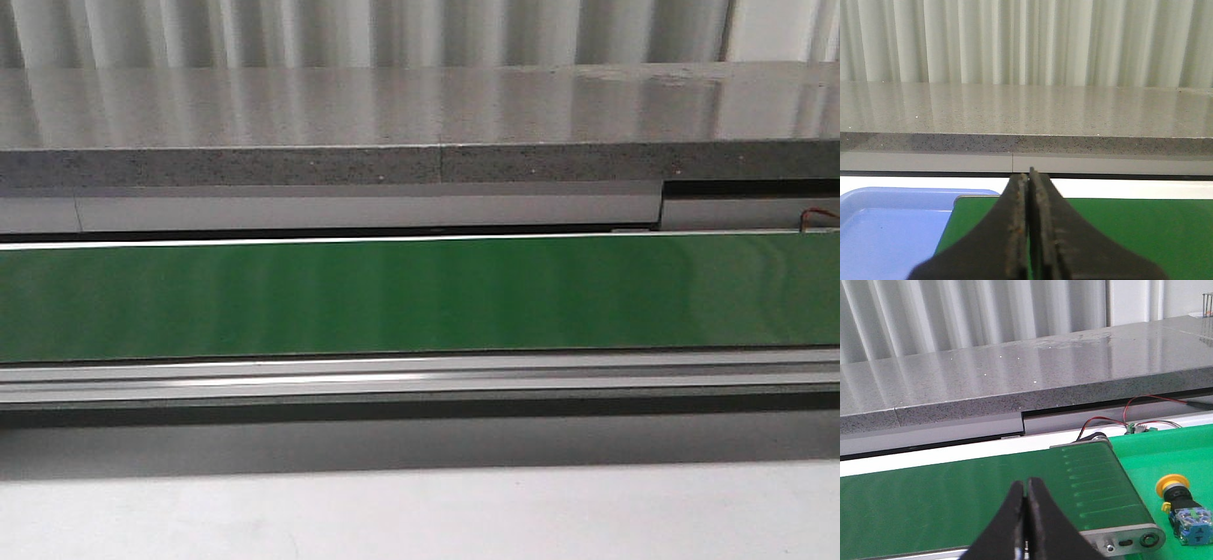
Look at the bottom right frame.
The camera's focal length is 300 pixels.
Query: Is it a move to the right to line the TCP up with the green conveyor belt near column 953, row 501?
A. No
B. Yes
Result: A
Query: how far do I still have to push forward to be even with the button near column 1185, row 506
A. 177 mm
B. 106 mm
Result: A
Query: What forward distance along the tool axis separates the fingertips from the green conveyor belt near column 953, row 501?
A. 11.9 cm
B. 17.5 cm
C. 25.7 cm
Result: B
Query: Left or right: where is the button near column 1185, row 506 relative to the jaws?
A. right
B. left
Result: A
